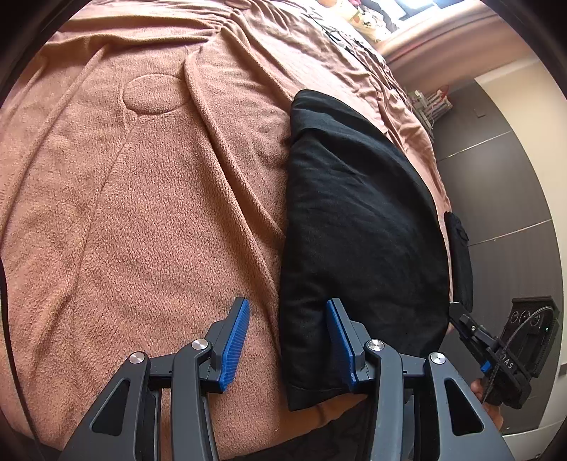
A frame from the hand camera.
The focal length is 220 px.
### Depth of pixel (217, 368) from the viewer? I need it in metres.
~0.067 metres.

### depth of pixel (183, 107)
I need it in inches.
~4.8 inches.

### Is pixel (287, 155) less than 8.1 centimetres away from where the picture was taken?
No.

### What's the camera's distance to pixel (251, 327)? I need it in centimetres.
~11.7 centimetres.

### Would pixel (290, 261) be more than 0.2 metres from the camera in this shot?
No.

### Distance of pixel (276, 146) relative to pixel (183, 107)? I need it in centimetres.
~8.1 centimetres.

